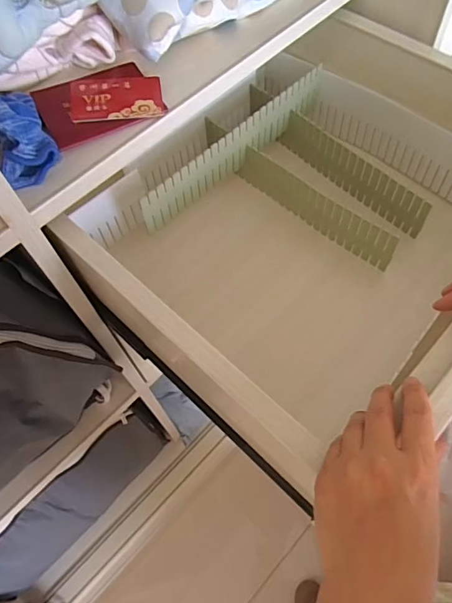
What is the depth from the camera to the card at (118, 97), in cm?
43.3
